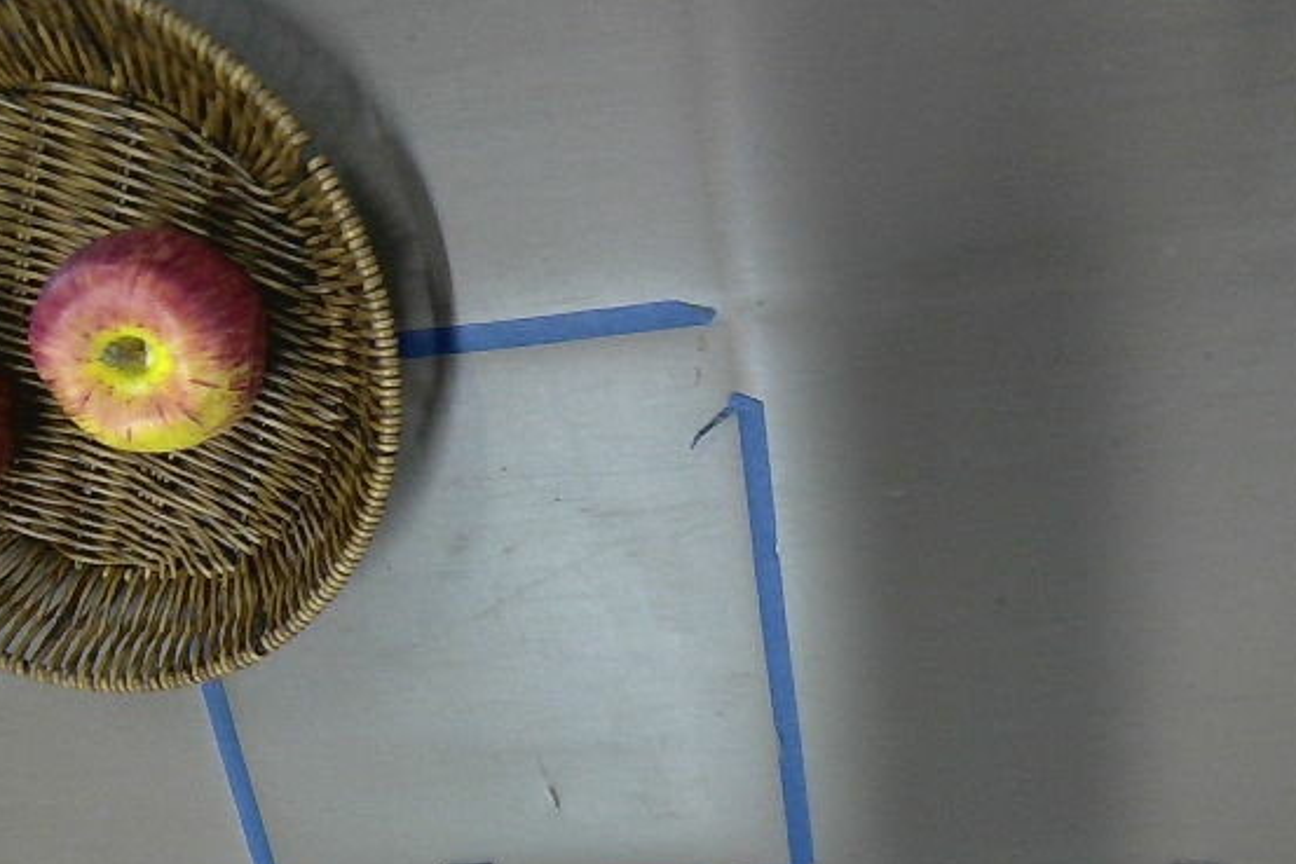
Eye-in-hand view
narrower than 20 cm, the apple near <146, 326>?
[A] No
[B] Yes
[B]
